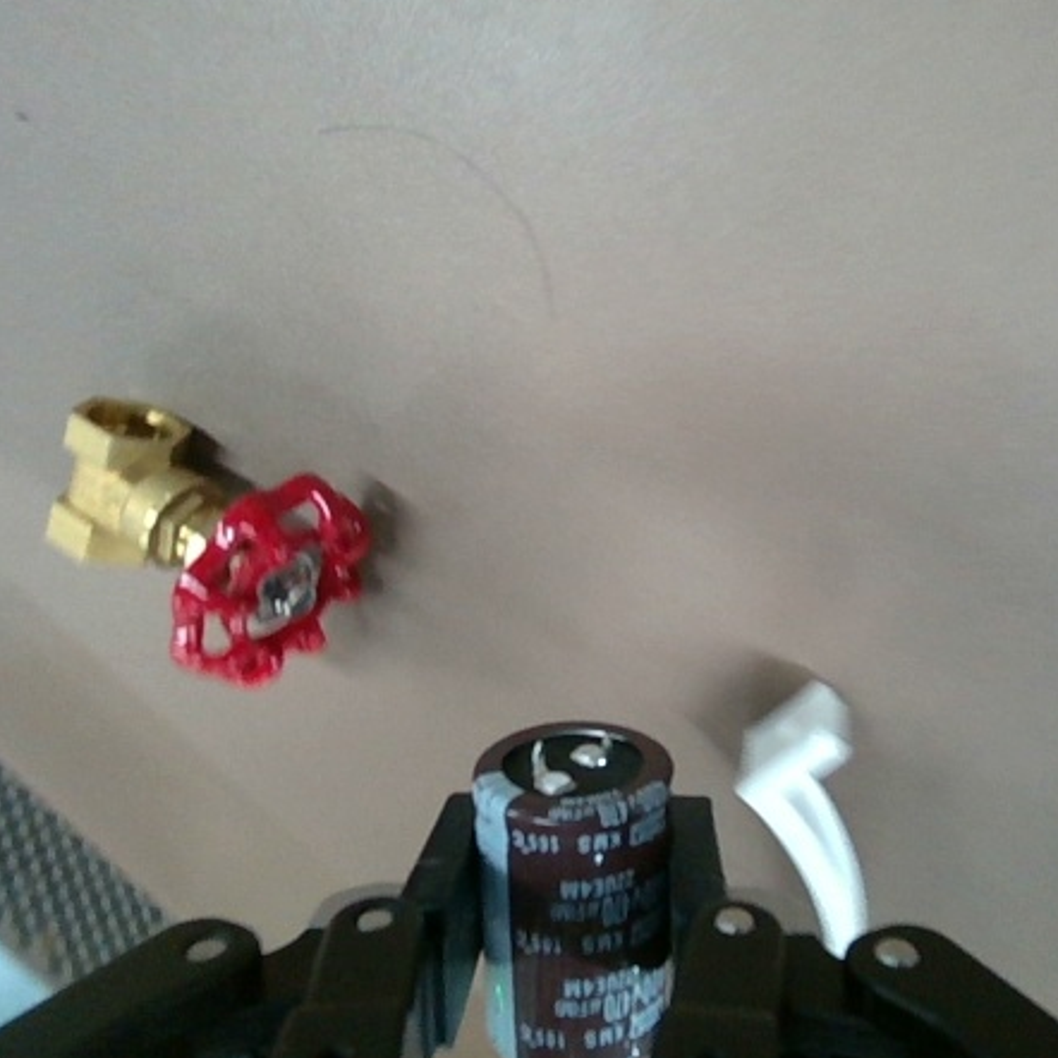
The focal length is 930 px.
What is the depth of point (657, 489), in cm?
21.7
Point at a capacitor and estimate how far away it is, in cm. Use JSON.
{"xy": [570, 795], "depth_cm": 13.0}
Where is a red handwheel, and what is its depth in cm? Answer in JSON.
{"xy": [288, 544], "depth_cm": 19.4}
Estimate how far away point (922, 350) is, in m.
0.20
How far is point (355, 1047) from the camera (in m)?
0.09
